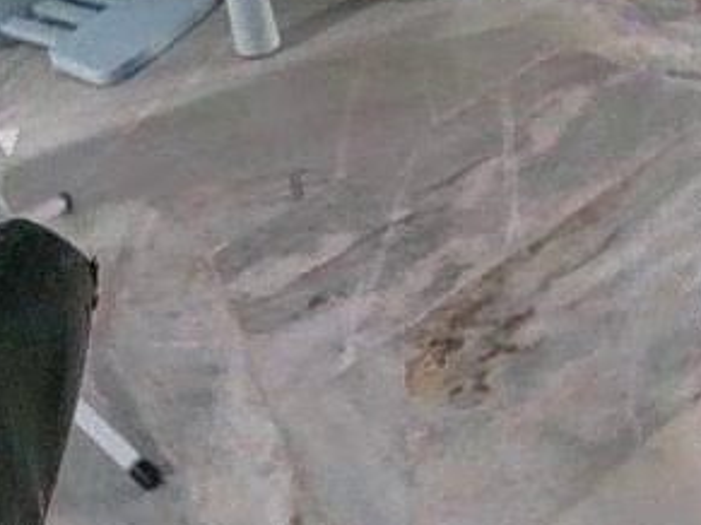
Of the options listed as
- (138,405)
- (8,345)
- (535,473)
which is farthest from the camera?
(138,405)

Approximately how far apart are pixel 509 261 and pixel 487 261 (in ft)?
0.09

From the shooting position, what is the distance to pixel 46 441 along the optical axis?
0.286ft

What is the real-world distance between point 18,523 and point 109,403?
3.763 ft

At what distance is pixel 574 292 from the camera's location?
1.22 meters

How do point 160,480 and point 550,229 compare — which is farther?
point 550,229

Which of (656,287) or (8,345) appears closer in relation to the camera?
(8,345)

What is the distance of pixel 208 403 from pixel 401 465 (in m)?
0.25

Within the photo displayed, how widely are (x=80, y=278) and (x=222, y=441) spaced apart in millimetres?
1044

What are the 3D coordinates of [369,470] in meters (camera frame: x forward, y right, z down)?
(1.058, 0.019, 0.226)

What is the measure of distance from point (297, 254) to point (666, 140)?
562mm

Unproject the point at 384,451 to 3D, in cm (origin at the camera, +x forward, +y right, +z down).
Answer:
(107.5, 3.5, 20.8)

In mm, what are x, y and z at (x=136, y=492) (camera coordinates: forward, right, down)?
(1078, -239, 256)

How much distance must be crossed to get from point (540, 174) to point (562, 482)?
535 mm

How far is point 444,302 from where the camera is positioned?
1.24 m

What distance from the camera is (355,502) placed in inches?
40.50

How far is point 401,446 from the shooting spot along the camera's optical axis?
1.07m

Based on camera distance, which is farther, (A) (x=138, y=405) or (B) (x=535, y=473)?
(A) (x=138, y=405)

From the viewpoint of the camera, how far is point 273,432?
1117 millimetres

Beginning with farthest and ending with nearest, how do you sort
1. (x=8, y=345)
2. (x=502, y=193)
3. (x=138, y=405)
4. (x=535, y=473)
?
1. (x=502, y=193)
2. (x=138, y=405)
3. (x=535, y=473)
4. (x=8, y=345)

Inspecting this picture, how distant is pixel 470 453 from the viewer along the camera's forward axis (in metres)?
1.06

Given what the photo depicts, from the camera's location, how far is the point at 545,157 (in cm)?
144.0

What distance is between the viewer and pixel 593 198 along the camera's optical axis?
53.20 inches
